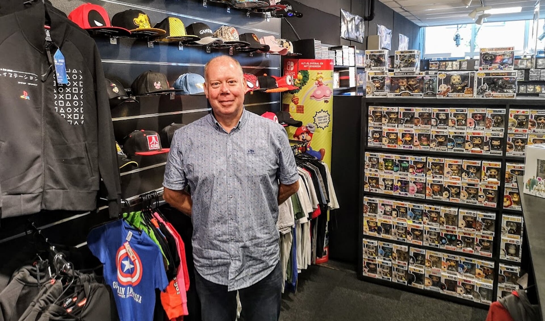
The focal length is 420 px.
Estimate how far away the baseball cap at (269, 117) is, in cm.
358.8
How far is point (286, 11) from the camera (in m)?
3.988
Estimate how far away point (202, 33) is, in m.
2.898
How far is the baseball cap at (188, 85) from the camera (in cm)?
280.1
